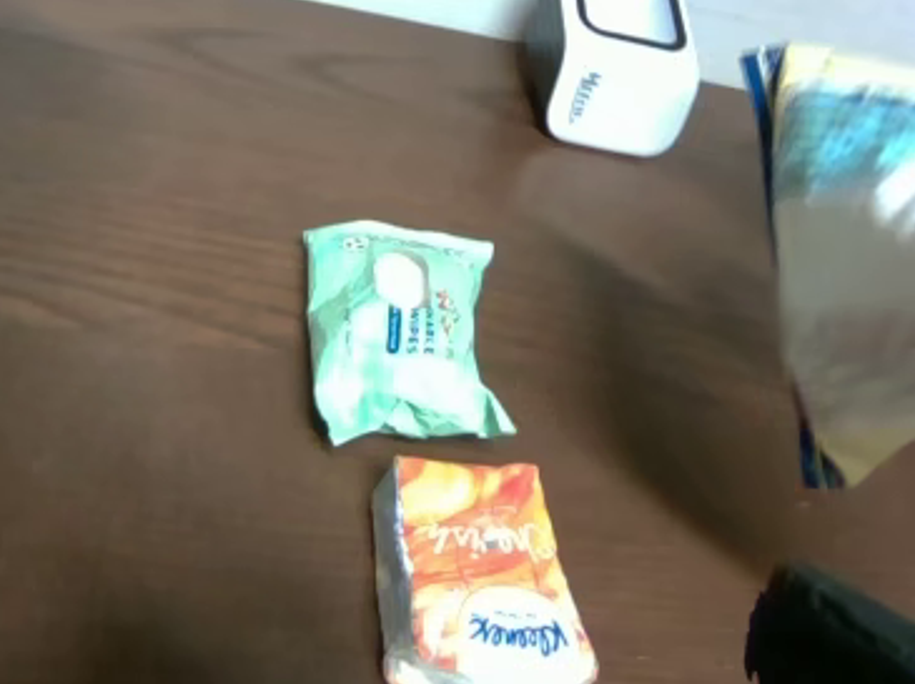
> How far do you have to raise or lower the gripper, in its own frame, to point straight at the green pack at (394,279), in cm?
The gripper's vertical error to the green pack at (394,279), expressed in its own frame, is 5.3 cm down.
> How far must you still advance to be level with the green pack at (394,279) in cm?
Roughly 22.1 cm ahead of the tips.
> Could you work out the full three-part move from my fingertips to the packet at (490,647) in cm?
The fingertips need to go 3.7 cm to the right, 10.8 cm down and 9.1 cm forward.
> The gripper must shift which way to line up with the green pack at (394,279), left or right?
Right, I think.
